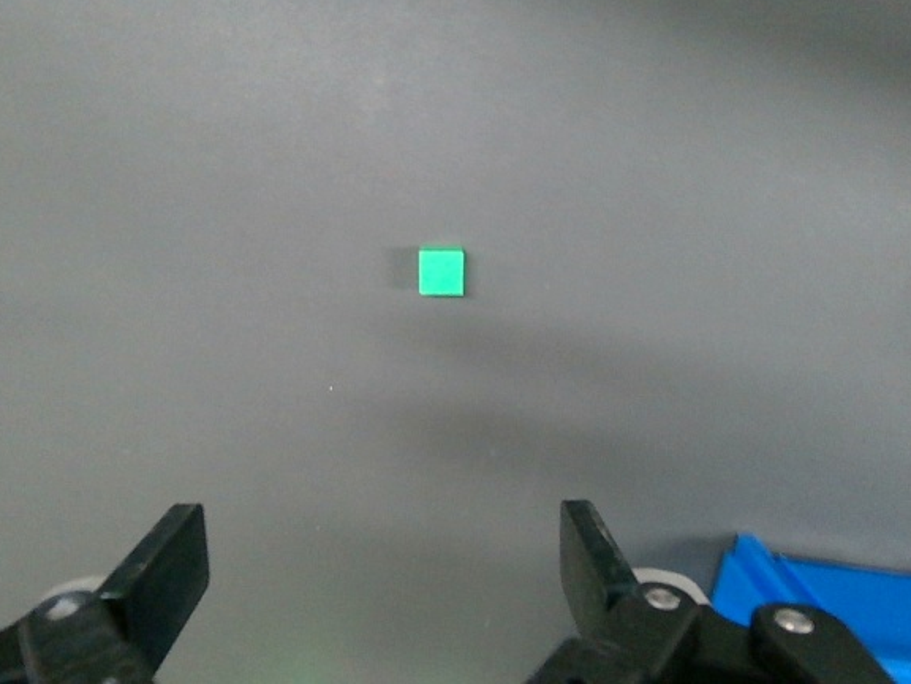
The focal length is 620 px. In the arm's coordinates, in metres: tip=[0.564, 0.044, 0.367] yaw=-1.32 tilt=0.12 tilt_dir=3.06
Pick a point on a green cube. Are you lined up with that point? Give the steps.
Green cube: pixel (442, 265)
Going straight down, the gripper lands at: (429, 295)
Offset right in the image ≈ 0.011 m
Offset up in the image ≈ 0.028 m
Image right, in the arm's axes = (cos(yaw), sin(yaw)) = (cos(-1.32), sin(-1.32)) = (0.248, -0.969)
Image up, in the arm's axes = (-sin(yaw), cos(yaw)) = (0.969, 0.248)
Move = offset right · image right + offset up · image up = 0.011 · (0.248, -0.969) + 0.028 · (0.969, 0.248) = (0.030, -0.004) m
Goal = tip + move = (0.564, 0.044) + (0.030, -0.004) = (0.594, 0.040) m
Length of the move = √(0.030² + (-0.004)²) = 0.030 m
Lined up (within 0.02 m)? 0.030 ≥ 0.02, so no
